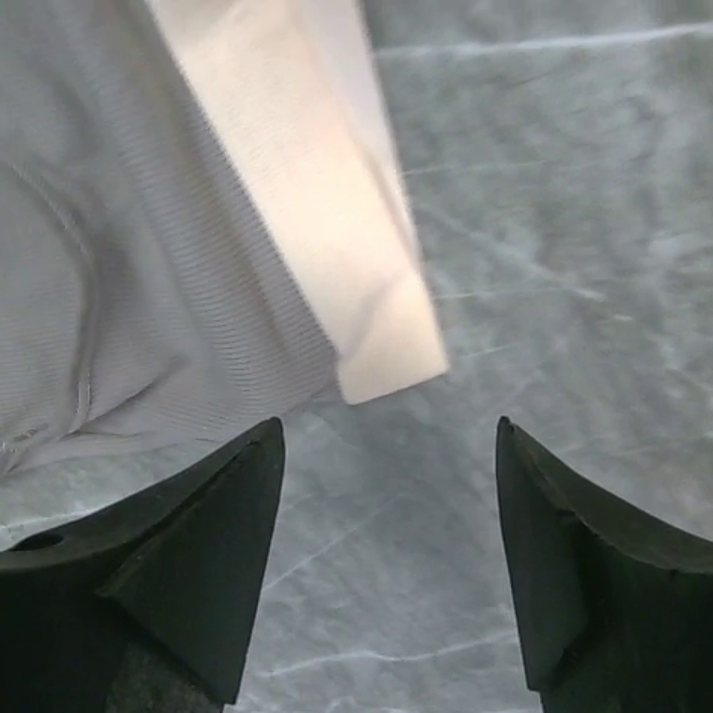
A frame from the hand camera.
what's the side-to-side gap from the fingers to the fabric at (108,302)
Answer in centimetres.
8.6 centimeters left
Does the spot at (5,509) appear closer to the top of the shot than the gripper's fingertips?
no
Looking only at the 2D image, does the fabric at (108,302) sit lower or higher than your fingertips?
higher
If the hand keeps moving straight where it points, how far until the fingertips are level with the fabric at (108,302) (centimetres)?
roughly 4.7 centimeters
